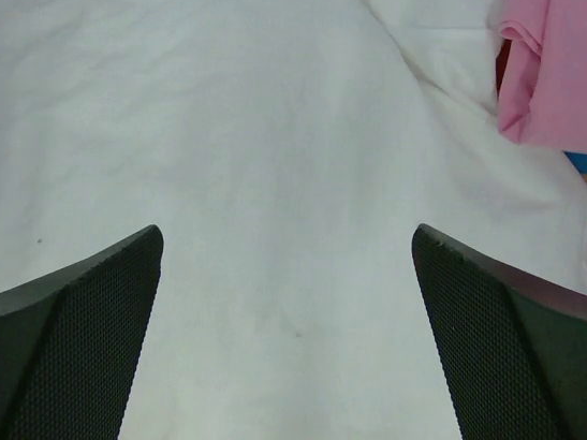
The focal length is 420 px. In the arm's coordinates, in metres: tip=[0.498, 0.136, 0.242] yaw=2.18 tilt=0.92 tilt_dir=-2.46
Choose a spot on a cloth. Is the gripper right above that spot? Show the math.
Cloth: at (571, 18)
Where the gripper would land: (314, 217)
Offset right in the image: about 0.160 m
Offset up in the image: about 0.123 m
Image right, in the arm's axes = (cos(yaw), sin(yaw)) = (cos(2.18), sin(2.18)) = (-0.572, 0.820)
Image up, in the arm's axes = (-sin(yaw), cos(yaw)) = (-0.820, -0.572)
Move = offset right * image right + offset up * image up = 0.160 * (-0.572, 0.820) + 0.123 * (-0.820, -0.572) = (-0.192, 0.061) m
Goal = tip + move = (0.498, 0.136) + (-0.192, 0.061) = (0.306, 0.197) m
Length of the move = sqrt((-0.192)^2 + 0.061^2) = 0.201 m
Lined up (within 0.02 m)? 0.201 >= 0.02, so no
